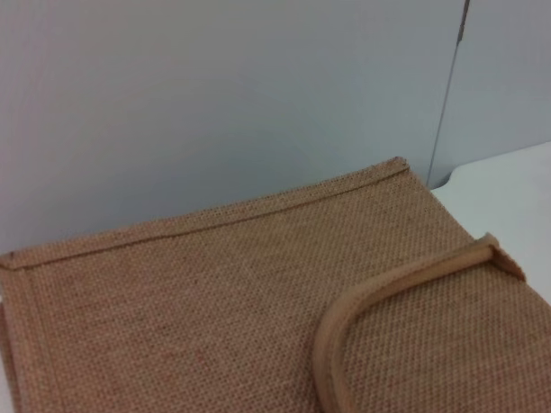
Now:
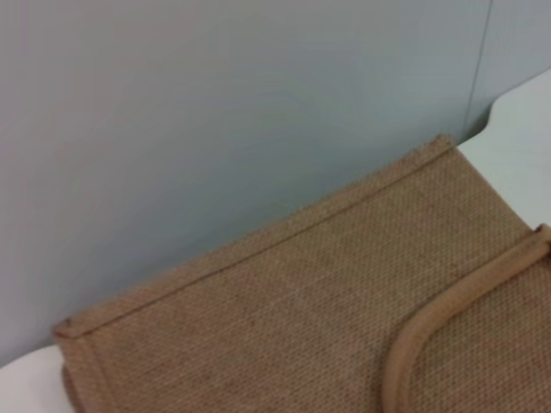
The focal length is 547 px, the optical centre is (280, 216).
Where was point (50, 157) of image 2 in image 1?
[30, 94]
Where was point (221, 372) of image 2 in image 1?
[155, 317]
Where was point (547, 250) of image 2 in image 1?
[490, 255]
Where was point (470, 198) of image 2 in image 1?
[420, 210]
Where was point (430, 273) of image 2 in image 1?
[376, 262]
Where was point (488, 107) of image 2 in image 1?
[449, 173]
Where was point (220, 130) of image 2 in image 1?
[194, 118]
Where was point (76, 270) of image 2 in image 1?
[30, 222]
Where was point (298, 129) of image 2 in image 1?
[268, 140]
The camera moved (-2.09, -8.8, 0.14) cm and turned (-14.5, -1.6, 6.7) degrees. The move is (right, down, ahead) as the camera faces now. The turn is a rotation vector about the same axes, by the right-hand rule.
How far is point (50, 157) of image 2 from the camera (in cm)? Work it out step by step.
Match in image 1: (30, 94)
Lens distortion: small
Corrected for the turn = (30, 94) rotated by (14.5, 1.6, -6.7) degrees = (6, -27)
Disparity in y = -27 - 157 = -184 px
Pixels from centre = -27 - 216 = -243 px
Depth = (focal length * move down - pixels from centre * move ahead) / disparity = (547 * (-8.8) - (-243) * 0.14) / (-184) = (-4813.6 - (-34.02)) / (-184) = -4779.58 / (-184) = 26.0 cm
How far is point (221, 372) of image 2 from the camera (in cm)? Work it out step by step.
Match in image 1: (155, 317)
Lens distortion: small
Corrected for the turn = (155, 317) rotated by (14.5, 1.6, -6.7) degrees = (177, 190)
Disparity in y = 190 - 372 = -182 px
Pixels from centre = 190 - 216 = -26 px
Depth = (focal length * move down - pixels from centre * move ahead) / disparity = (547 * (-8.8) - (-26) * 0.14) / (-182) = (-4813.6 - (-3.64)) / (-182) = -4809.96 / (-182) = 26.4 cm
